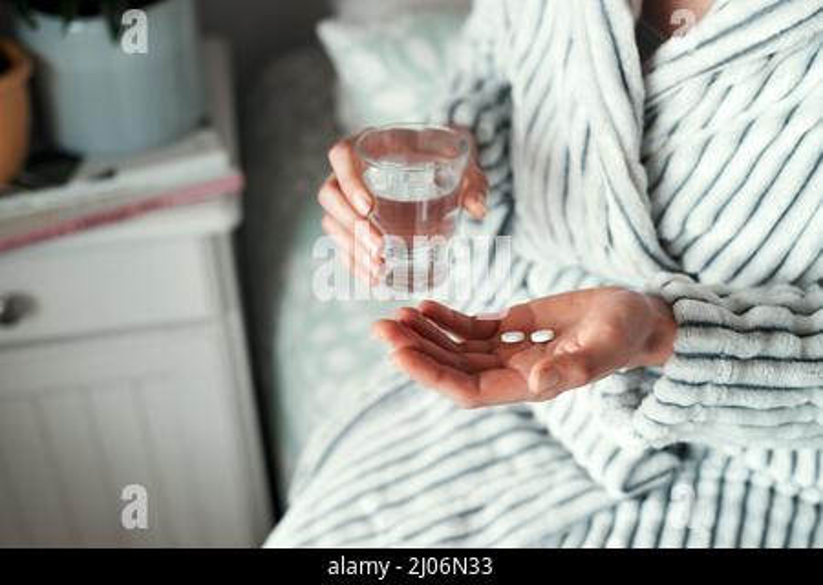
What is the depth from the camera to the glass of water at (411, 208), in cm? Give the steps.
Edges: (395, 124), (433, 289)
Physical span across the line of sight ≈ 11.7 cm
Span in pixels = √((433 − 395)² + (289 − 124)²) = 169 px
Focal length ≈ 990 px
Depth = focal length × physical span ÷ span in pixels = 990 × 11.7 ÷ 169 = 68.5 cm
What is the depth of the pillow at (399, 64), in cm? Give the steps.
Edges: (316, 28), (460, 28)
Physical span across the line of sight ≈ 16.5 cm
Span in pixels = 460 − 316 = 144 px
Depth = focal length × physical span ÷ span in pixels = 990 × 16.5 ÷ 144 = 113.4 cm
